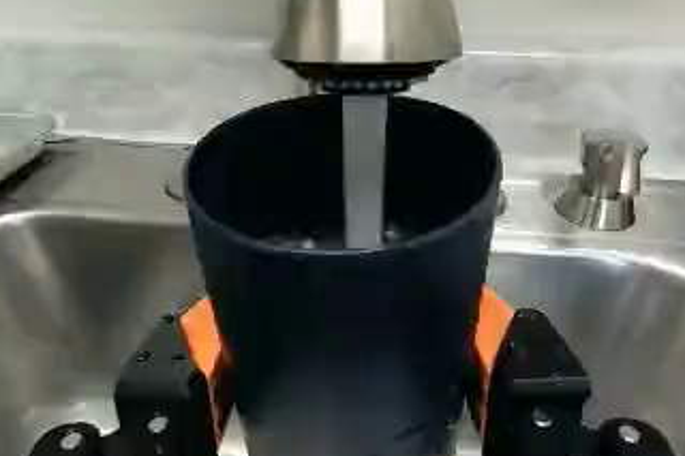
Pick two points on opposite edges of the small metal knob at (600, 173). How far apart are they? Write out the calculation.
Actual span ~ 7.0 cm
Endpoints: (591, 230), (609, 128)
Apparent span = sqrt((609 - 591)**2 + (230 - 128)**2) = 104 px
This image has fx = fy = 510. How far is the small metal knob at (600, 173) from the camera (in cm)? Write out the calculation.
Distance from the camera = focal length * actual span / apparent span = 510 * 7.0 / 104 = 34.3 cm
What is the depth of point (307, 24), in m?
0.131
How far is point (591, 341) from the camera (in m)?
0.355
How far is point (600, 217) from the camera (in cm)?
35.1
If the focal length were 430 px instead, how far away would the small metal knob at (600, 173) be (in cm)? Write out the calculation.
Distance from the camera = focal length * actual span / apparent span = 430 * 7.0 / 104 = 28.9 cm
